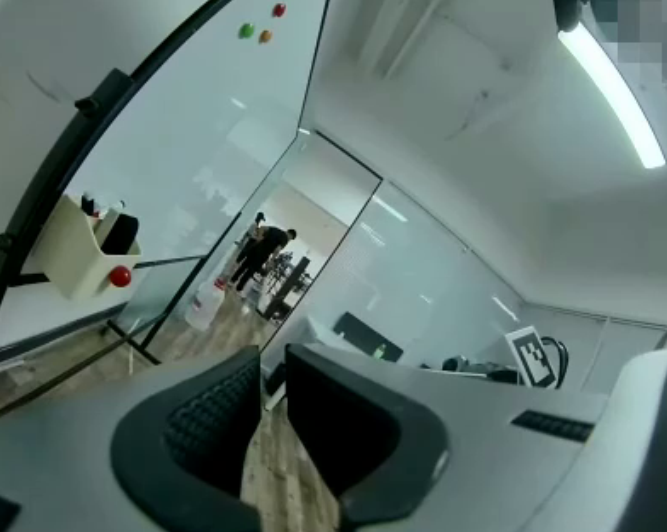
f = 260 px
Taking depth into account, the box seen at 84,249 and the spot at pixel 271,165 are 1.23 meters apart.
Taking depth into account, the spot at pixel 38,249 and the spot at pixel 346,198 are 3.19 meters apart.
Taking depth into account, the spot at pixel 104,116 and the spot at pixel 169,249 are 0.60 meters apart.
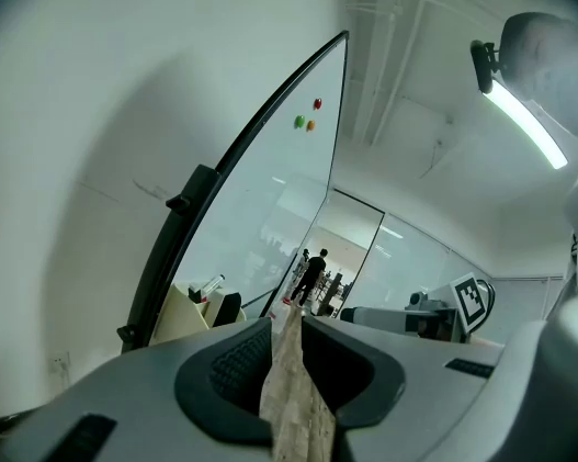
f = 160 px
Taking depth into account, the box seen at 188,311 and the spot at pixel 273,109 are 0.34 meters apart.
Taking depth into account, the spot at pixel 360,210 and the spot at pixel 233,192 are 2.58 meters apart.
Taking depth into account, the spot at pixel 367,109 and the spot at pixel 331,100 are 2.08 meters apart.
